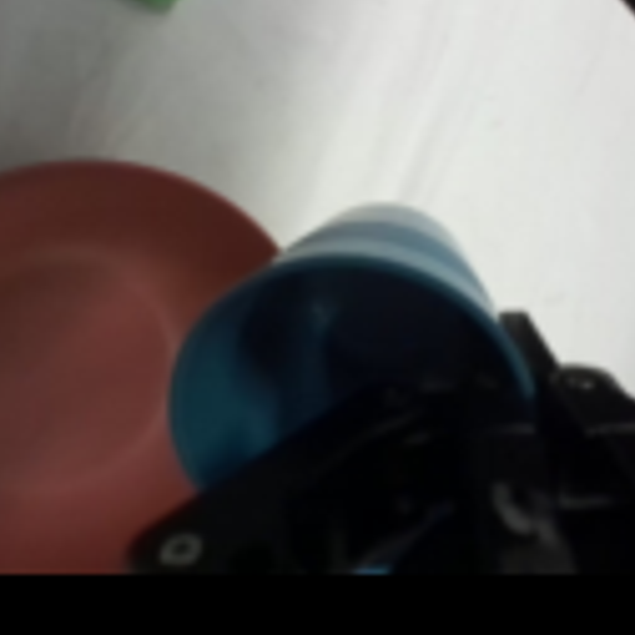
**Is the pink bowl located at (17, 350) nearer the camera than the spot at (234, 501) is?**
no

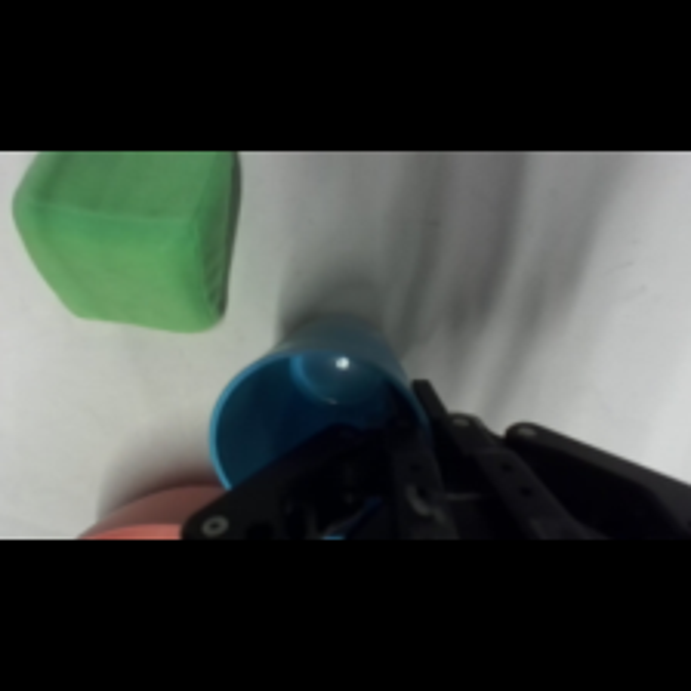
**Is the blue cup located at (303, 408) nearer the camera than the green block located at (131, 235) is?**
no

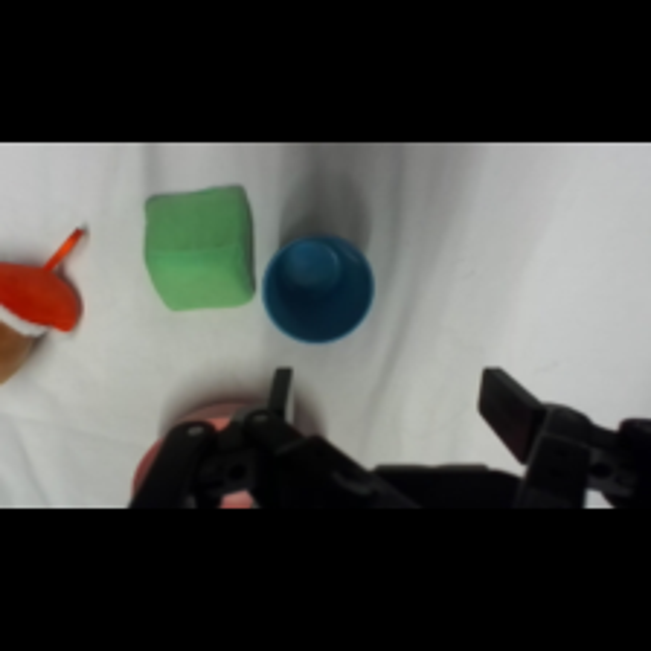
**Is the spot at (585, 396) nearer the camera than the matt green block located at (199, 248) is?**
no

